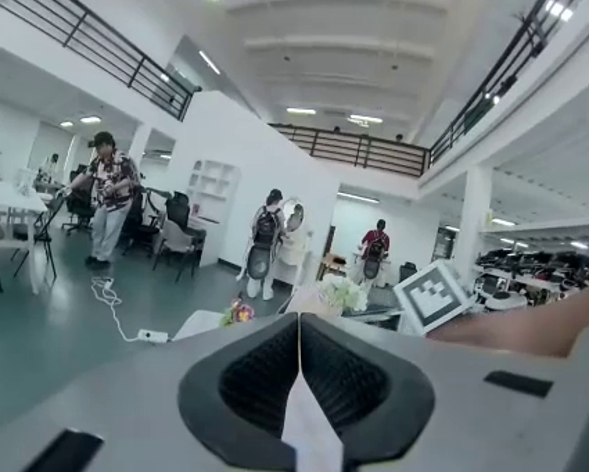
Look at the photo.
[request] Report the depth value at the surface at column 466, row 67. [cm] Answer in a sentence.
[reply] The z-distance from the camera to the surface at column 466, row 67 is 289 cm.
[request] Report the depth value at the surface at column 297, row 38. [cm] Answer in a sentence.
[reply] The z-distance from the camera to the surface at column 297, row 38 is 443 cm.
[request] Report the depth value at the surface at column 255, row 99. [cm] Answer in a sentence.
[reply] The z-distance from the camera to the surface at column 255, row 99 is 658 cm.
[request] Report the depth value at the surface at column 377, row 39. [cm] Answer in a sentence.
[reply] The z-distance from the camera to the surface at column 377, row 39 is 378 cm.
